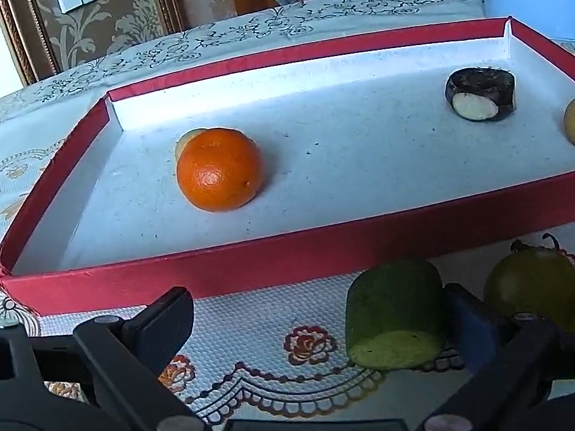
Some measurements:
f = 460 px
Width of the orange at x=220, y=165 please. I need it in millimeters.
42 millimeters
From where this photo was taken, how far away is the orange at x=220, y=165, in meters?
Estimated at 0.212 meters.
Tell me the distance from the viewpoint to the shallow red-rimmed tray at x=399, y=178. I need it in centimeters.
Around 22.8 centimeters.
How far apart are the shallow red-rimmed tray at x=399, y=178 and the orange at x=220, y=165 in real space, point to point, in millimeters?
Straight line: 89 millimeters.
